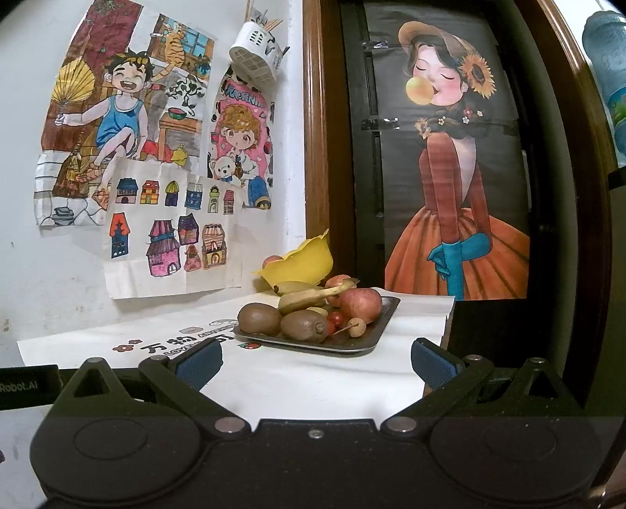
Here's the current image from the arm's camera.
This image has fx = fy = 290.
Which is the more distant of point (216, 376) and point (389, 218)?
Point (389, 218)
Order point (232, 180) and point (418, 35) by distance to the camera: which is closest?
Point (232, 180)
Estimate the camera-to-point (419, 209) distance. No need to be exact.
99 cm
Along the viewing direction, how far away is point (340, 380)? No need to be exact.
27 cm
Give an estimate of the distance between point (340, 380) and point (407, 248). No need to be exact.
83 cm
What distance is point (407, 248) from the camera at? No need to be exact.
101 cm
